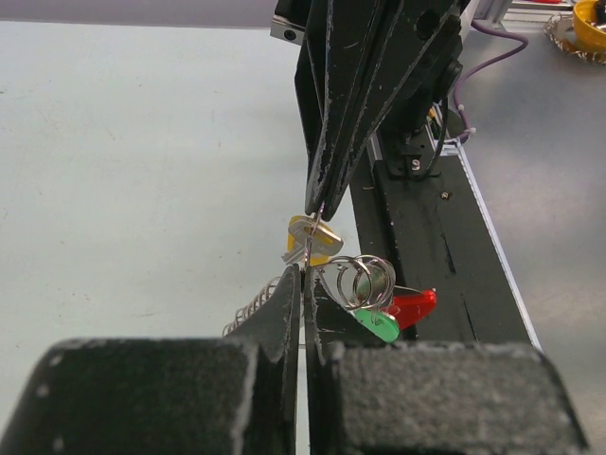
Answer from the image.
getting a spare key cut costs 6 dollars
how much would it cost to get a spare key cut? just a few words 6 dollars
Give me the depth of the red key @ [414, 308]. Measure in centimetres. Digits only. 19.5
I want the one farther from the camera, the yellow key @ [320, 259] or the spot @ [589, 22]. spot @ [589, 22]
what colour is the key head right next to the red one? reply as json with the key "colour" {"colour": "green"}
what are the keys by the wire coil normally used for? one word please unlocking
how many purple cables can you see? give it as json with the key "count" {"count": 1}
